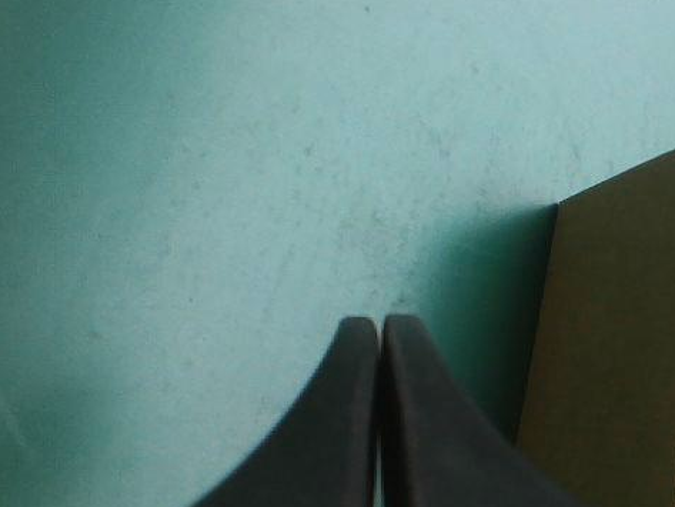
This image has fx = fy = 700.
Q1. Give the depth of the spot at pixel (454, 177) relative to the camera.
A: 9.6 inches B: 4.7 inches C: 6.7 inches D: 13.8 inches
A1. D

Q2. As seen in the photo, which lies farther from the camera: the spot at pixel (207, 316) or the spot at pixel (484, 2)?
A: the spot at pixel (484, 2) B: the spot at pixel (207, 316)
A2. A

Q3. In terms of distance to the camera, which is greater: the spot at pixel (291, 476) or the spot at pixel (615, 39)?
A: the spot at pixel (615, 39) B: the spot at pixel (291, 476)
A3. A

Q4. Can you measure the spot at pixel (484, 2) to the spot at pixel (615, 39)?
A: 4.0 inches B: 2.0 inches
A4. A

